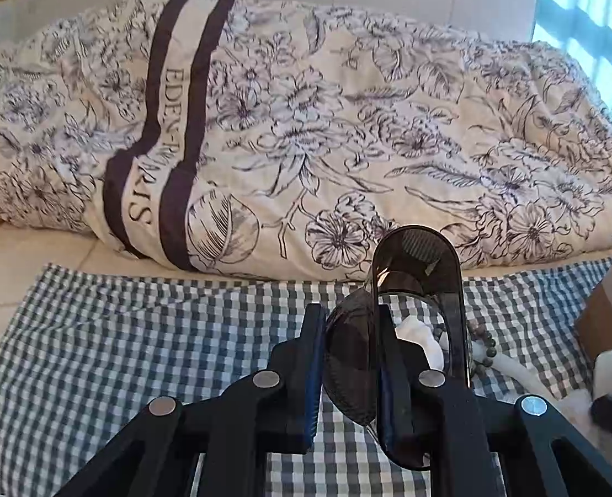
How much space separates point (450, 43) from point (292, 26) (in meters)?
0.322

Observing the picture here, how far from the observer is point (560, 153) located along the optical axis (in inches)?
18.10

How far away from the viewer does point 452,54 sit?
1.778 feet

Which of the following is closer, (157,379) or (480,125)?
(157,379)

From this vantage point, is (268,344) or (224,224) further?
(224,224)

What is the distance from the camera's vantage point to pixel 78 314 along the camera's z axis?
0.365 m

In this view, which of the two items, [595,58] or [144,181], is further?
[595,58]

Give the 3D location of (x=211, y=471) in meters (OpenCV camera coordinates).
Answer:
(-0.019, 0.043, 0.054)

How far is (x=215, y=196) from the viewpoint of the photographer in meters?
0.411

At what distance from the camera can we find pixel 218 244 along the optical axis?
38.9 centimetres

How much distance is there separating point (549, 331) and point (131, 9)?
0.911 m

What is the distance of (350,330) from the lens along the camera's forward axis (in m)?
0.124

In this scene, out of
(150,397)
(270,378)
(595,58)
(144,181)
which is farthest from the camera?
(595,58)

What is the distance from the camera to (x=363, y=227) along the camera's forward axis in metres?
0.396

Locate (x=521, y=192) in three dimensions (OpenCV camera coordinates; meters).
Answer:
(0.307, -0.077, 0.412)

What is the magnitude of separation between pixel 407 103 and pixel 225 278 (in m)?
0.412

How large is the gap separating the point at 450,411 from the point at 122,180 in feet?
1.430

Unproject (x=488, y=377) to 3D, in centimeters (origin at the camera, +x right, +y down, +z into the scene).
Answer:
(19.0, 14.2, 30.9)

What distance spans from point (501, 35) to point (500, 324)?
1087 mm

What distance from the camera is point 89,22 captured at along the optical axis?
518 millimetres

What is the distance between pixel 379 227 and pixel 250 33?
0.459 m

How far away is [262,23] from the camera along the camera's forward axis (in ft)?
1.838

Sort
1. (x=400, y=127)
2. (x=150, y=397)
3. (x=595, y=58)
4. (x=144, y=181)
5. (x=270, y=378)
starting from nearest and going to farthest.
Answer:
(x=270, y=378)
(x=150, y=397)
(x=144, y=181)
(x=400, y=127)
(x=595, y=58)
